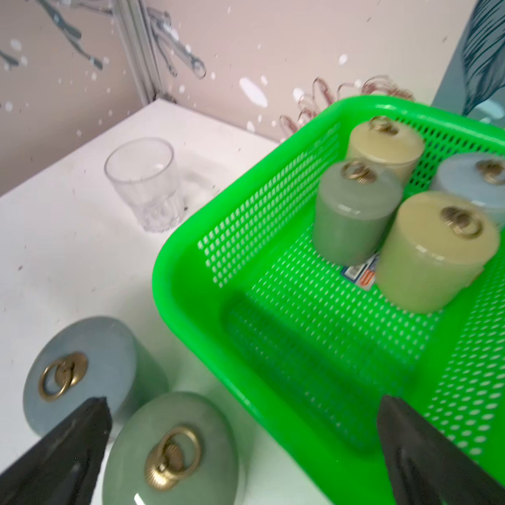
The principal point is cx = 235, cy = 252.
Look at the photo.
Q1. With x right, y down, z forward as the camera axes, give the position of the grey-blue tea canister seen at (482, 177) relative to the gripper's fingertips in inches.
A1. [9.0, -4.5, 6.8]

